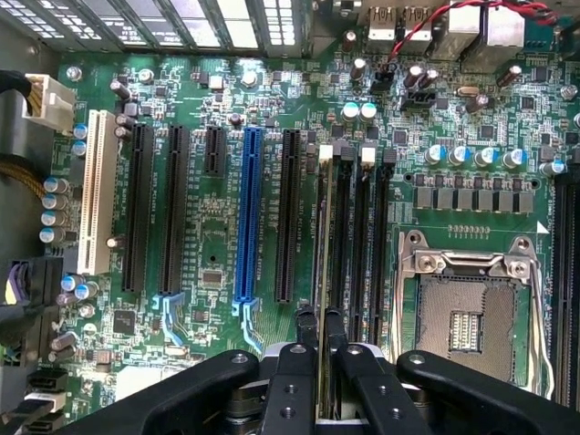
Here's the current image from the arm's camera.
> Distance, the open processor socket located at x=468, y=308 to the point at x=14, y=252 (inches)?
9.4 inches
> How far is the point at x=233, y=223 to the green motherboard located at x=217, y=253 (inches)?
0.7 inches
> Any idea how far the point at x=213, y=177 is from the point at x=268, y=310 (inches)?
3.1 inches
> Give me the range from the camera to the open processor socket located at x=468, y=308. Measure in inches.
7.3 inches
